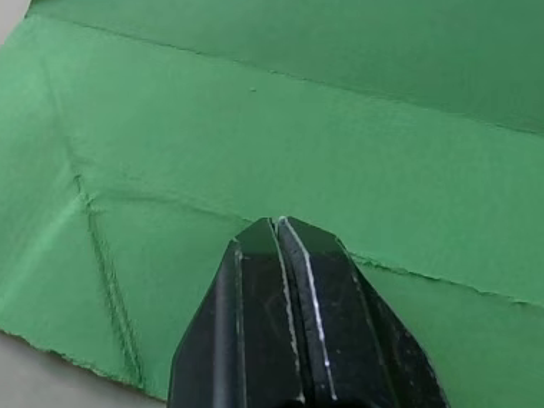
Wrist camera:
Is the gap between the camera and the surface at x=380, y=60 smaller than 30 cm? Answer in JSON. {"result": true}
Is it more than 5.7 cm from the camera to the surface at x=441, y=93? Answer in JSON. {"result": true}
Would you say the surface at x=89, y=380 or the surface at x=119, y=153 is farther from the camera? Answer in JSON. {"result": "surface at x=119, y=153"}
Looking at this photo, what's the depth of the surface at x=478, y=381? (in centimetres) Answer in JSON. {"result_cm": 8.7}
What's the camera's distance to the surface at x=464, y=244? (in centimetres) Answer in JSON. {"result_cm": 10.1}
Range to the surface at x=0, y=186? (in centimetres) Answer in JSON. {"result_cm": 11.3}
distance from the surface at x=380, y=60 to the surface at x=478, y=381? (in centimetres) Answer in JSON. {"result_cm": 7.1}
